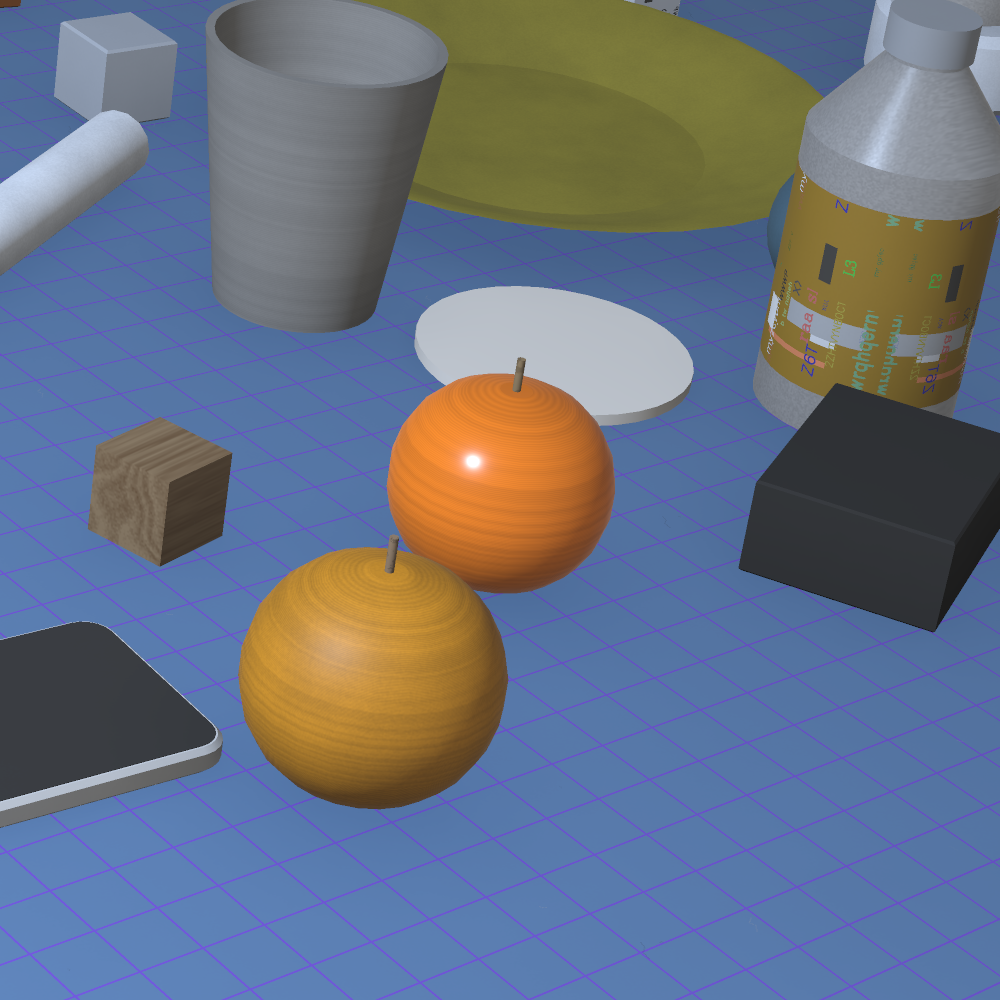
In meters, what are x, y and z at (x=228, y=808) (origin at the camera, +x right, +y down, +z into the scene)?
(-0.071, 0.081, 0.903)

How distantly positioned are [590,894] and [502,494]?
14.0 cm

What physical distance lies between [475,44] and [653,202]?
145 millimetres

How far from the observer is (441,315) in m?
1.17

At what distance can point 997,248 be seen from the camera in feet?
4.28

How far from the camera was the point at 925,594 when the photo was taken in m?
1.03

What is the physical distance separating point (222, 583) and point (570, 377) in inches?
7.41

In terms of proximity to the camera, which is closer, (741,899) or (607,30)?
(741,899)

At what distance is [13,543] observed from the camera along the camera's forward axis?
100.6 centimetres

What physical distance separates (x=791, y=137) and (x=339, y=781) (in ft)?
1.70

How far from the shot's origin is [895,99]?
110.0 cm

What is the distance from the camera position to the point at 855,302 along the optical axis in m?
1.12

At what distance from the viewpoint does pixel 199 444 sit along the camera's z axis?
3.332 ft

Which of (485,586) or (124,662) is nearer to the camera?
(124,662)

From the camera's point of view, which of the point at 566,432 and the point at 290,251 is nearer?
the point at 566,432

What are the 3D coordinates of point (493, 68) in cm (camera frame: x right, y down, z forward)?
(-0.3, -17.3, 138.0)

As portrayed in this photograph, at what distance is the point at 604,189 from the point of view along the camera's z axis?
1.29 metres
